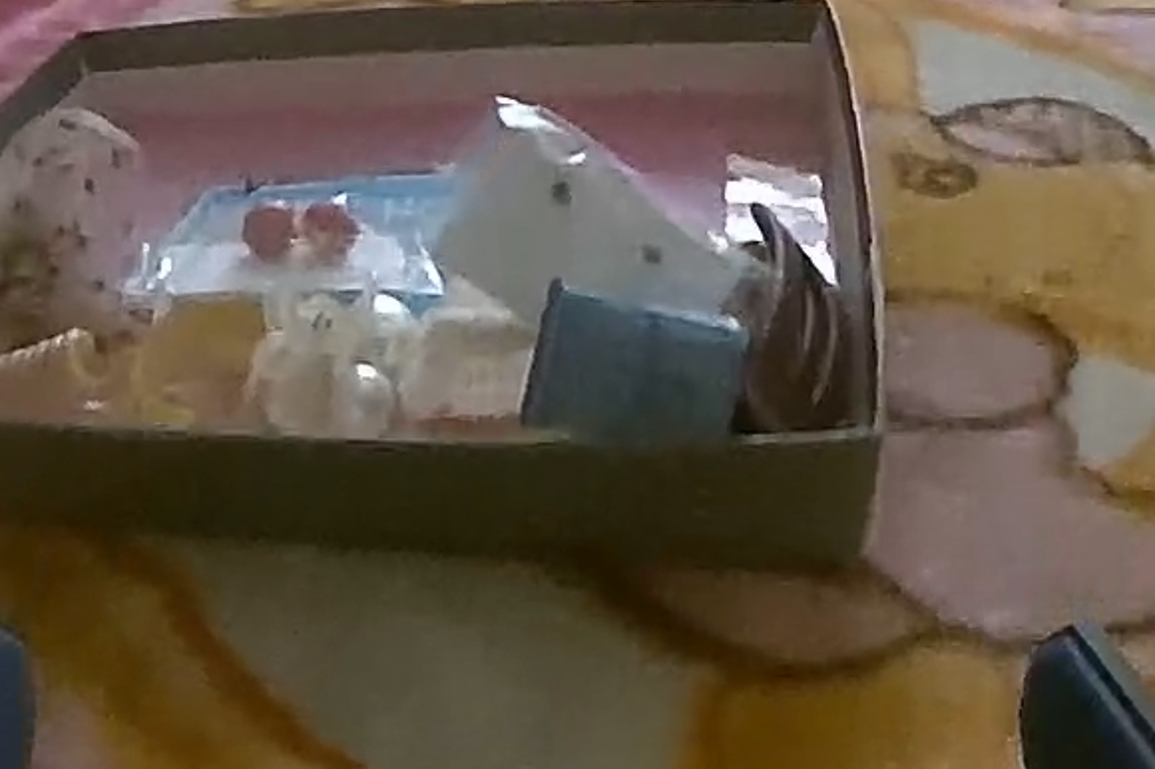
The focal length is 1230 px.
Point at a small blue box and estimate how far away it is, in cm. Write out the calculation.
Location: (620, 367)
Opposite edges: (535, 355), (738, 394)
Span in pixels = √((738 − 535)² + (394 − 355)²) = 207 px
True span ≈ 4.3 cm
Distance from the camera = focal length × true span ÷ span in pixels = 1230 × 4.3 ÷ 207 = 25.6 cm
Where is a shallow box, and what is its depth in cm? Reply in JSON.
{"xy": [697, 80], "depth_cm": 43.8}
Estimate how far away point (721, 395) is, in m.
0.251
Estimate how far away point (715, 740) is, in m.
0.233
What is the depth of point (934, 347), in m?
0.324
